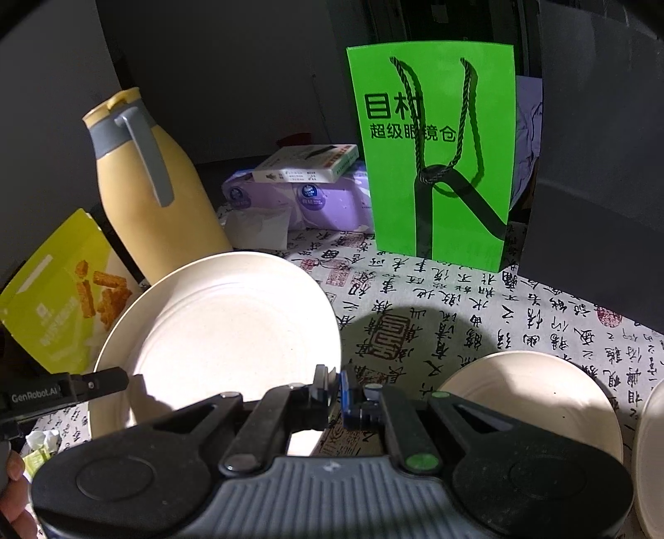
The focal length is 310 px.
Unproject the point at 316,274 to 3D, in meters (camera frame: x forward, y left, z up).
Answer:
(0.416, 0.022, 0.033)

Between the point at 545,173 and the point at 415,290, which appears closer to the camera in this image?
the point at 545,173

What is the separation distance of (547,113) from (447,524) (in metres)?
0.331

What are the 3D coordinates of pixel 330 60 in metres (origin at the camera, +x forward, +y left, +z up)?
(1.947, 0.019, 1.929)

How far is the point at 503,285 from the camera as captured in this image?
1.121ft

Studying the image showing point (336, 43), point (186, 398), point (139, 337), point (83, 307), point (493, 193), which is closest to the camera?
point (186, 398)

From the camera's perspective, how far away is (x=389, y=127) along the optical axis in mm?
299

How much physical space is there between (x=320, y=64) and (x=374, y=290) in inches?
98.66

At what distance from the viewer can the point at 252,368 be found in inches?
7.25

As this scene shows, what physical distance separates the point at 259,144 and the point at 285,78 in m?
0.776

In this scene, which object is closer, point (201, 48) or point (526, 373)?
point (526, 373)

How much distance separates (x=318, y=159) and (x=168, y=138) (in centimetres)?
21.0

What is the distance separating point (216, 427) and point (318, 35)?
273.7 cm

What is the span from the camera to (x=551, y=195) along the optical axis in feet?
0.833

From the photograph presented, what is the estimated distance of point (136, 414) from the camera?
178 millimetres

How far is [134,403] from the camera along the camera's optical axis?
0.183 m

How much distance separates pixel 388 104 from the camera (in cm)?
27.8

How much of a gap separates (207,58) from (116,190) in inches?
117.10

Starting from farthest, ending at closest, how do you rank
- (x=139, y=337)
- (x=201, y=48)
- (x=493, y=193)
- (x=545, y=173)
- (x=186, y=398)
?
1. (x=201, y=48)
2. (x=493, y=193)
3. (x=545, y=173)
4. (x=139, y=337)
5. (x=186, y=398)

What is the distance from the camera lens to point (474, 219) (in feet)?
1.074

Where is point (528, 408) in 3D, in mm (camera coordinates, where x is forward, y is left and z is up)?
(235, -184, -103)

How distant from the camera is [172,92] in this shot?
2429 mm

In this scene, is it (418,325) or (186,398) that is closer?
(186,398)
